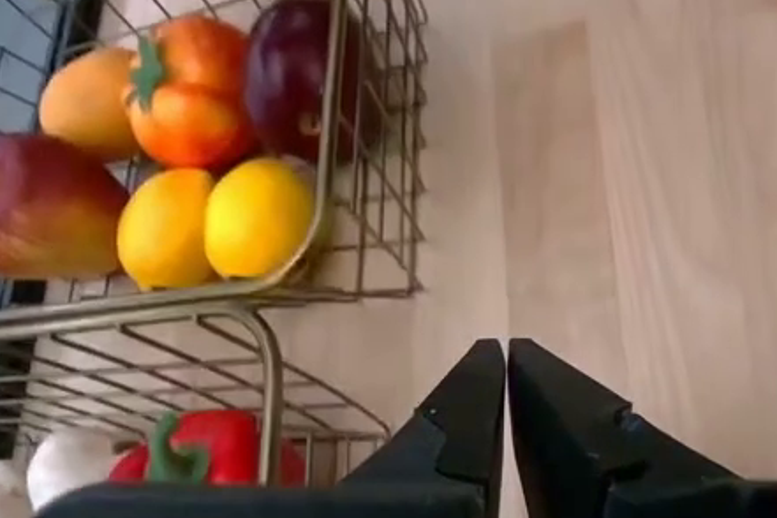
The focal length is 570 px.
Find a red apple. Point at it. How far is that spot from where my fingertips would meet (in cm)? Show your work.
Where the fingertips would meet: pixel (505, 374), depth ≈ 11.0 cm
Red apple: pixel (36, 203), depth ≈ 27.5 cm
Ahead = object depth - fingertip depth = 27.5 - 11.0 = 16.5 cm
Right of the fingertips ≈ -21.2 cm
Down from the fingertips ≈ -5.4 cm
Straight-line distance = √(ahead² + right² + down²) = √(16.5² + (-21.2)² + (-5.4)²) = 27.4 cm
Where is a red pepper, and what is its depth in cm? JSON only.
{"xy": [201, 450], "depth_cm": 21.5}
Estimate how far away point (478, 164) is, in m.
0.28
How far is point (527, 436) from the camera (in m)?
0.09
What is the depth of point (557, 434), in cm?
7.5
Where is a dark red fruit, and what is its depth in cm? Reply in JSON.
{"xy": [298, 74], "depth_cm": 26.2}
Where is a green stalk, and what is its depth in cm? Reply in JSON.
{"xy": [148, 71], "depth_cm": 28.7}
